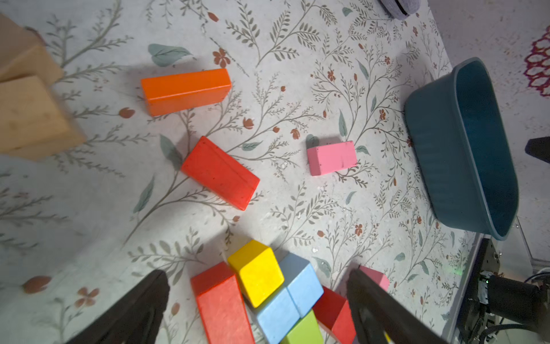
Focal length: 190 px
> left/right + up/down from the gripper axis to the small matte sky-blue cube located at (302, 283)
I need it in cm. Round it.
Right by 3 centimetres / down by 6 centimetres.
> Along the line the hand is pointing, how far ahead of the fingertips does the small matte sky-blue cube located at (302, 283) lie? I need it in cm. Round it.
4 centimetres.
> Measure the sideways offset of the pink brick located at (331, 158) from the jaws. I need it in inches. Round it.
Right by 3 inches.
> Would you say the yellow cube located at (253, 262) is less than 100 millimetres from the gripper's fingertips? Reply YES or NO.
YES.
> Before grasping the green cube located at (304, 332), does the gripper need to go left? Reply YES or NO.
NO.
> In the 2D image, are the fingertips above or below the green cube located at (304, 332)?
The fingertips appear above the green cube located at (304, 332) in the 2D image.
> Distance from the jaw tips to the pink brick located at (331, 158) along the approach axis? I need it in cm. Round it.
13 centimetres.
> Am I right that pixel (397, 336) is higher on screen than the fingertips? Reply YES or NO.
NO.
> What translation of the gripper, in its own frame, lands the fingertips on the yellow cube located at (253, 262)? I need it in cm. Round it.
Left by 1 centimetre / down by 4 centimetres / forward by 4 centimetres.
